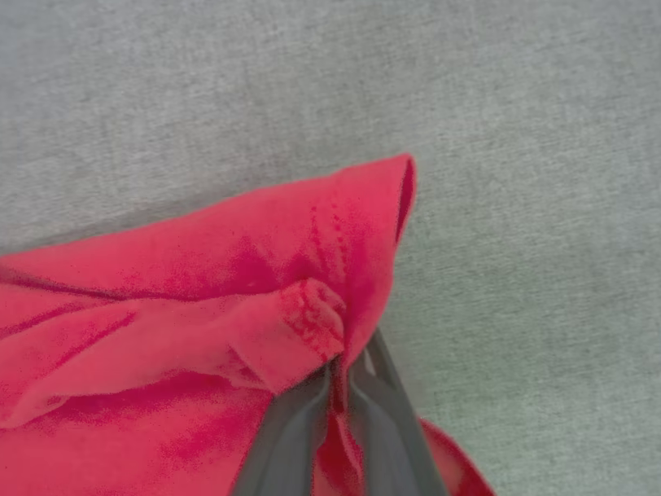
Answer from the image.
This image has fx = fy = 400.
The distance between the lens and point (x=470, y=297) is 13 cm.
Looking through the camera, point (x=423, y=367) is about 13 cm away.
In this image, the depth of point (x=144, y=215) is roughly 14 cm.
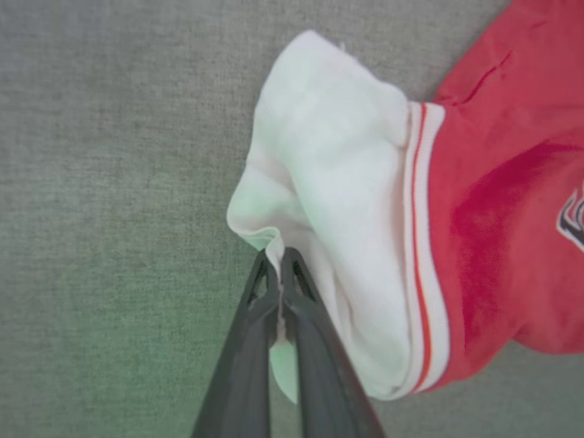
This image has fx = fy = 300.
The distance between the lens and point (x=392, y=34) is 11 cm.
Looking through the camera, point (x=0, y=332) is about 9 cm away.
In this image, the depth of point (x=210, y=323) is roughly 10 cm.
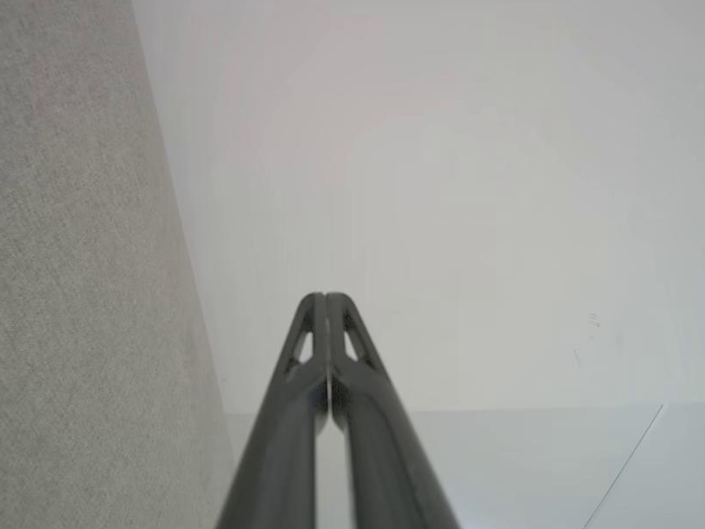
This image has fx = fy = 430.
The distance between the lens and point (x=622, y=214) is 57 cm.
Looking through the camera, point (x=444, y=170) is about 55 cm away.
In this image, the depth of point (x=332, y=217) is roughly 59 cm.
